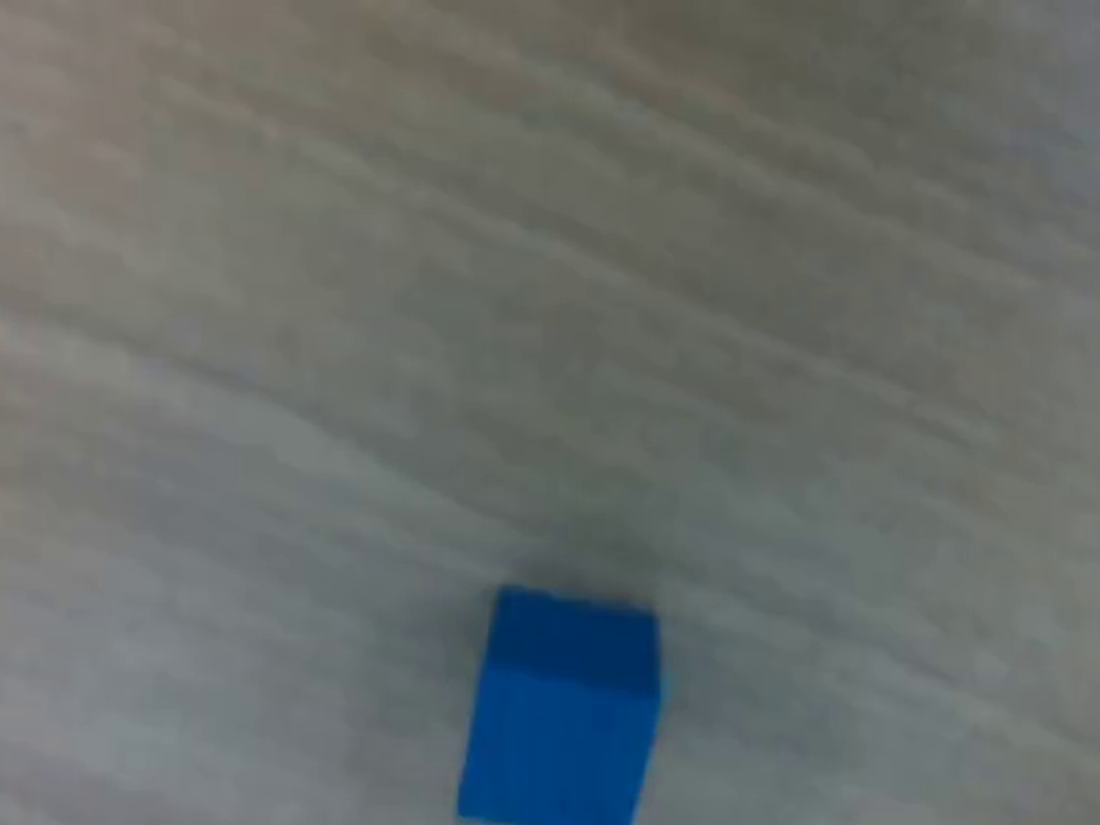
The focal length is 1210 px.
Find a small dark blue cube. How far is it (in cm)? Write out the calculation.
Pixel: (566, 692)
Edges: (476, 698), (654, 734)
Span in the image = sqrt((654 - 476)**2 + (734 - 698)**2) = 182 px
True span ~ 2.5 cm
Distance from the camera = focal length * true span / span in the image = 1210 * 2.5 / 182 = 16.6 cm
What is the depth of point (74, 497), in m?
0.190
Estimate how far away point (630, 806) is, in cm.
17.2
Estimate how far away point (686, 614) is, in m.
0.189
